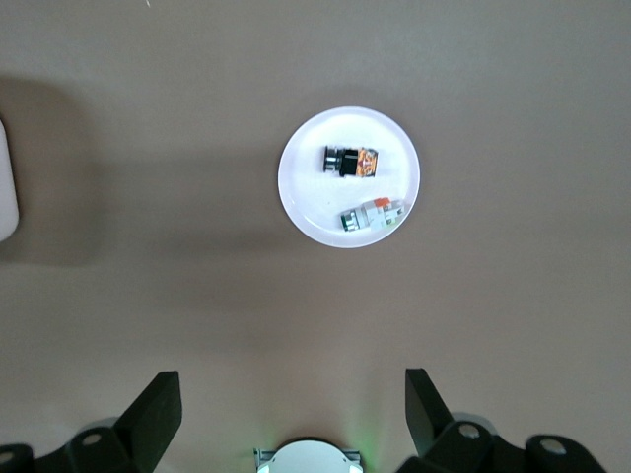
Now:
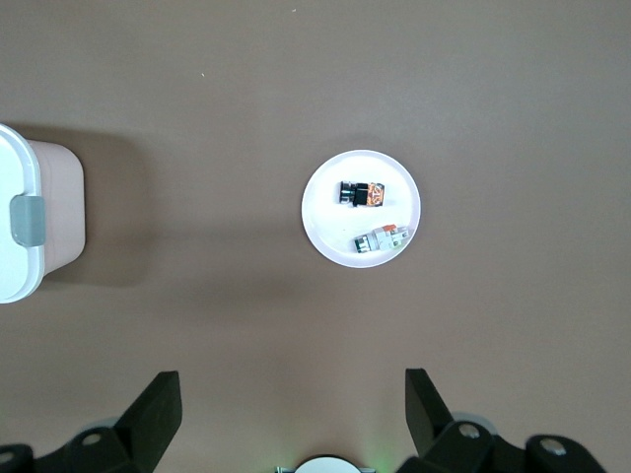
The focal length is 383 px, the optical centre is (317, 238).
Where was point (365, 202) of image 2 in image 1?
[354, 172]
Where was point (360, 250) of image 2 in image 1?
[347, 228]
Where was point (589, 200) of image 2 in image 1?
[616, 172]
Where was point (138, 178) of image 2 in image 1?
[77, 138]
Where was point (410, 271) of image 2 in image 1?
[404, 251]
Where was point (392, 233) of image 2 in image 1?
[386, 209]
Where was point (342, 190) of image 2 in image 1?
[327, 157]
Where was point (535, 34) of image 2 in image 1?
out of view
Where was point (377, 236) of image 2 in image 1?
[367, 212]
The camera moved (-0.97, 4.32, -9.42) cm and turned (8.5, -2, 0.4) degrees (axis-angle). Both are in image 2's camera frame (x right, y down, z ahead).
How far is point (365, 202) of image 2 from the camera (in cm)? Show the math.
Match in image 1: (354, 172)
Lens distortion: small
Corrected for the turn = (354, 172) rotated by (-8.5, 2, -0.4) degrees = (367, 229)
Shift in y = 229 - 202 = 27 px
Pixels from centre = 229 - 238 = -9 px
Depth = (focal length * move down - pixels from centre * move ahead) / shift = (383 * 4.32 - (-9) * (-9.42)) / 27 = (1654.56 - 84.78) / 27 = 1569.78 / 27 = 58.1 cm
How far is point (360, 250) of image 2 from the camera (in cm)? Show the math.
Match in image 1: (347, 228)
Lens distortion: small
Corrected for the turn = (347, 228) rotated by (-8.5, 2, -0.4) degrees = (361, 285)
Shift in y = 285 - 250 = 35 px
Pixels from centre = 285 - 238 = 47 px
Depth = (focal length * move down - pixels from centre * move ahead) / shift = (383 * 4.32 - 47 * (-9.42)) / 35 = (1654.56 - (-442.74)) / 35 = 2097.3 / 35 = 59.9 cm
